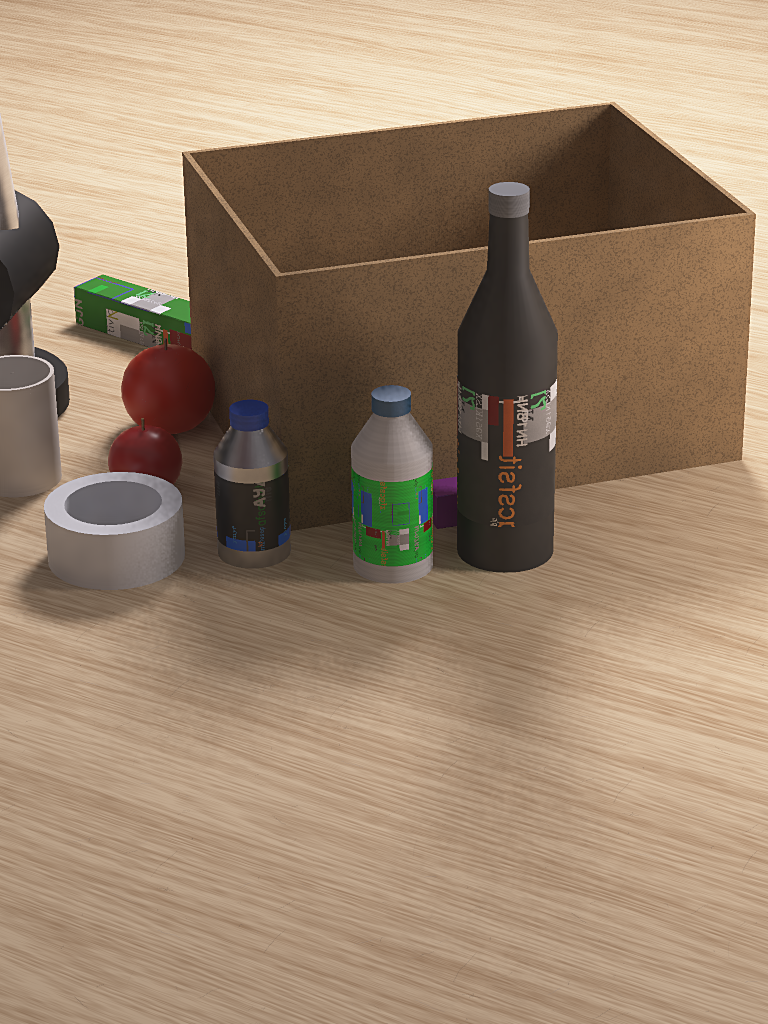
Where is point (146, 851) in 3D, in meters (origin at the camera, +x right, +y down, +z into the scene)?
(-0.154, 0.221, 1.695)

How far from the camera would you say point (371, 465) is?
6.462ft

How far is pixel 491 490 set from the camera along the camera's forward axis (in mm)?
1994

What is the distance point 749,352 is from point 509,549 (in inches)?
18.90

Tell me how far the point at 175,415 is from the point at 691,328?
442 millimetres

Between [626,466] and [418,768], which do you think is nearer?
[418,768]

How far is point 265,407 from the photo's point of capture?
2.004 m

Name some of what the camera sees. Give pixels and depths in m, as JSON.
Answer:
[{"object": "bottle", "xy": [506, 403], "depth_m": 1.958}, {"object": "box", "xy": [132, 312], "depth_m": 2.415}]

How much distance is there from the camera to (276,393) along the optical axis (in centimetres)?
204.4

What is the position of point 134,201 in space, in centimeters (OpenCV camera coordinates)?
(-26.4, -32.9, 276.2)

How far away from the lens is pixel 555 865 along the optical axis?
1.676m

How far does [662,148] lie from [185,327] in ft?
1.523

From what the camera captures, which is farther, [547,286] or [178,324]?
[178,324]

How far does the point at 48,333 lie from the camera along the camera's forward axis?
8.043ft

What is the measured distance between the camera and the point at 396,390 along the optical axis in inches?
77.81

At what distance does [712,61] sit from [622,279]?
45.76 inches

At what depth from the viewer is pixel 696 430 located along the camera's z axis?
2168 millimetres

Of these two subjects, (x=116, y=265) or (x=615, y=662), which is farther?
(x=116, y=265)
